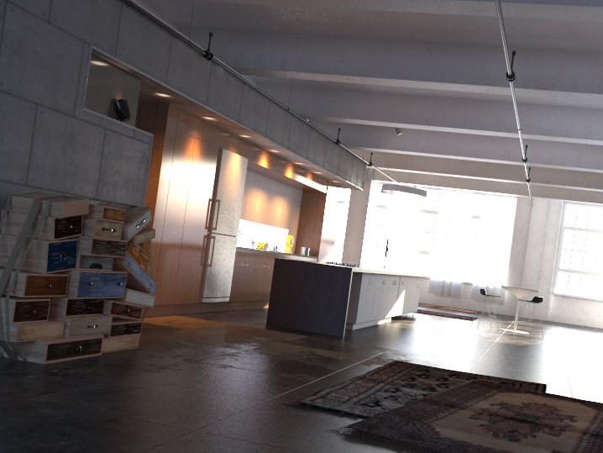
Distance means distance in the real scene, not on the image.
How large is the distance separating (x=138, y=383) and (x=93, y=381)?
0.30 m

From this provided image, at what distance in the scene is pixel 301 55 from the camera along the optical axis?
10113 mm

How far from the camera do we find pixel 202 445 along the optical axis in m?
3.91

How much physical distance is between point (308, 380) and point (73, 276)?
2.09 metres

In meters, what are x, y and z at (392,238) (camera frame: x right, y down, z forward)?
(2.96, 0.38, 23.99)

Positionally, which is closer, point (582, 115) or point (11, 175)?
point (11, 175)

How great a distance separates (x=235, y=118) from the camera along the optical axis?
33.8ft

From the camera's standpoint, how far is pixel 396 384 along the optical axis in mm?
6470

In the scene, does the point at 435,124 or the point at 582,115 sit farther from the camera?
the point at 435,124

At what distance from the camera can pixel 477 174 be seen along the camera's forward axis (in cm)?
1780

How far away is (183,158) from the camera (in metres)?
10.1

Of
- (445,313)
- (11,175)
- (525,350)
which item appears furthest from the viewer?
(445,313)

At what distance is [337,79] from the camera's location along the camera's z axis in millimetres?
10171

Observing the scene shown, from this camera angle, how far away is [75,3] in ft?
22.7

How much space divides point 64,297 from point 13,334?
2.06ft

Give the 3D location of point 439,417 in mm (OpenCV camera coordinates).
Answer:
(991, 1370, 5229)

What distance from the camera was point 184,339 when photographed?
7.97m

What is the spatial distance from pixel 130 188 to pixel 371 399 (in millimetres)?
3775

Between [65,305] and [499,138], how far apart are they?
1083 cm

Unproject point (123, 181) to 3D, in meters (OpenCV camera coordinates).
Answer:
(-1.82, -0.46, 7.93)

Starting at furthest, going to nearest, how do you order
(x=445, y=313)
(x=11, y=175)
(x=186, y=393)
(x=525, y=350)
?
(x=445, y=313) > (x=525, y=350) > (x=11, y=175) > (x=186, y=393)

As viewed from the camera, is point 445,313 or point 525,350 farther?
point 445,313

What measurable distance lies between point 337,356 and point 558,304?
16.2m
